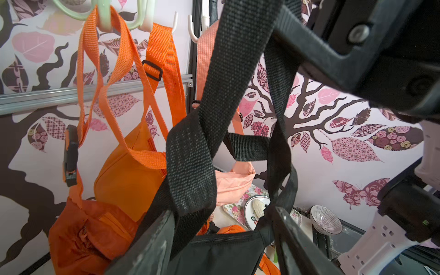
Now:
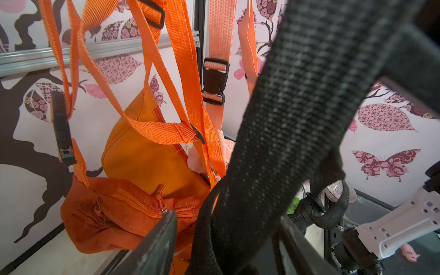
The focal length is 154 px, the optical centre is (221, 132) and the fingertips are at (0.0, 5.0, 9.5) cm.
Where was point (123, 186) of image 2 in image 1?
[111, 210]
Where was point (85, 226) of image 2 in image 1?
[69, 251]
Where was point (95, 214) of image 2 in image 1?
[80, 239]
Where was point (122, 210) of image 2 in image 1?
[106, 235]
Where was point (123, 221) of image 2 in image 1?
[105, 247]
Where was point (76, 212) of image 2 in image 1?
[63, 235]
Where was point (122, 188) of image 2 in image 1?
[110, 212]
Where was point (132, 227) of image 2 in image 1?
[114, 255]
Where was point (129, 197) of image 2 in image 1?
[115, 222]
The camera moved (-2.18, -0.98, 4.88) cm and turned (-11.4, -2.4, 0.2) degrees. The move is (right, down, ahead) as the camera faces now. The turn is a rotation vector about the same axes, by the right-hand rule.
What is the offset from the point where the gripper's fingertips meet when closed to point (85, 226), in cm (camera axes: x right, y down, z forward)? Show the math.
In image 1: (69, 251)
Lens distortion: small
Without the rotation = (69, 251) rotated by (11.4, 2.4, -0.2) degrees = (98, 205)
Parallax in y = 205 − 226 = -21 px
Pixels from centre = 205 − 132 = 73 px
Depth = (focal length × move down − pixels from centre × move ahead) / parallax = (154 × (-0.98) − 73 × 4.88) / (-21) = (-150.92 − 356.24) / (-21) = -507.16 / (-21) = 24.2 cm
Right of the camera ≈ -21.5 cm
Down from the camera ≈ 14.0 cm
Offset = (right, down, depth) − fingertips = (-21.5, 14.0, 24.2) − (0.0, 5.0, 9.5) = (-21.5, 9.0, 14.7) cm
If I closed now, would that point be between the fingertips? no
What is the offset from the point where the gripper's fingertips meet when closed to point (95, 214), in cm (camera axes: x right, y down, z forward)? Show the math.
In image 1: (80, 239)
Lens distortion: small
Without the rotation = (80, 239) rotated by (11.4, 2.4, -0.2) degrees = (105, 196)
Parallax in y = 196 − 214 = -18 px
Pixels from centre = 196 − 132 = 64 px
Depth = (focal length × move down − pixels from centre × move ahead) / parallax = (154 × (-0.98) − 64 × 4.88) / (-18) = (-150.92 − 312.32) / (-18) = -463.24 / (-18) = 25.7 cm
Right of the camera ≈ -21.1 cm
Down from the camera ≈ 12.9 cm
Offset = (right, down, depth) − fingertips = (-21.1, 12.9, 25.7) − (0.0, 5.0, 9.5) = (-21.1, 7.9, 16.2) cm
If I closed now, would that point be between the fingertips? no
